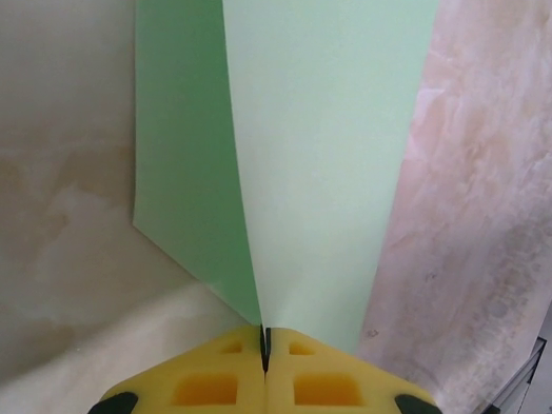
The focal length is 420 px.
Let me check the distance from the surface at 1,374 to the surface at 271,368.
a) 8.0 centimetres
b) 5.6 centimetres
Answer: b
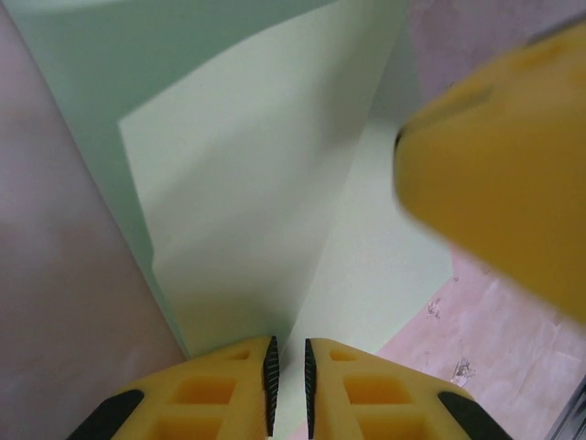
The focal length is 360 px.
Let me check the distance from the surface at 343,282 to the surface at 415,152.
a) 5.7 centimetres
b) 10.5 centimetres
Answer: a
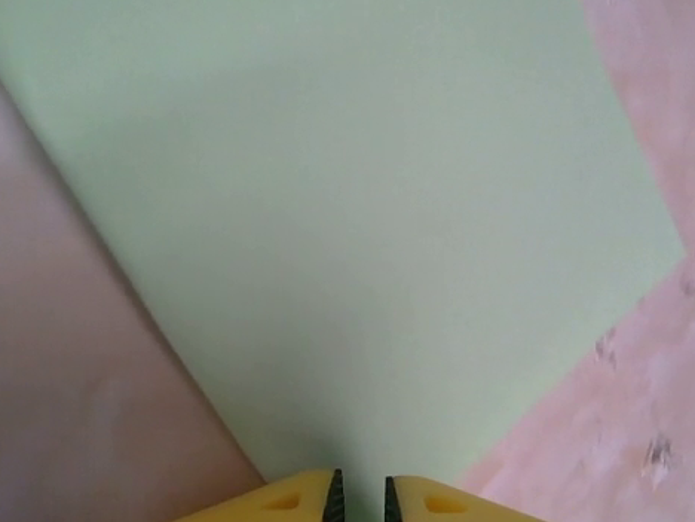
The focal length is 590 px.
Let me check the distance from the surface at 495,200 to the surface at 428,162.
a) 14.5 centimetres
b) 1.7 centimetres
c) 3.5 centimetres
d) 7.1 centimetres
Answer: b
